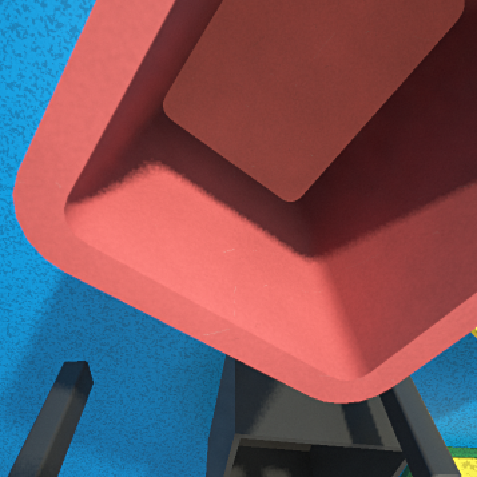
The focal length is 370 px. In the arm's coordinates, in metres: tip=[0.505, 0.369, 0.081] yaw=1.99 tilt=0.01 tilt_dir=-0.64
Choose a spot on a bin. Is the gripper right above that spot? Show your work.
Bin: pixel (352, 134)
Where the gripper would land: (234, 290)
Error right in the image: about 0.041 m
Error up in the image: about 0.068 m
Image right, in the arm's axes = (cos(yaw), sin(yaw)) = (cos(1.99), sin(1.99)) = (-0.407, 0.913)
Image up, in the arm's axes = (-sin(yaw), cos(yaw)) = (-0.913, -0.407)
Move = error right * image right + error up * image up = 0.041 * (-0.407, 0.913) + 0.068 * (-0.913, -0.407) = (-0.079, 0.010) m
Goal = tip + move = (0.505, 0.369) + (-0.079, 0.010) = (0.426, 0.379) m
Distance to move = sqrt((-0.079)^2 + 0.010^2) = 0.080 m
Lined up (within 0.02 m)? 0.080 >= 0.02, so no
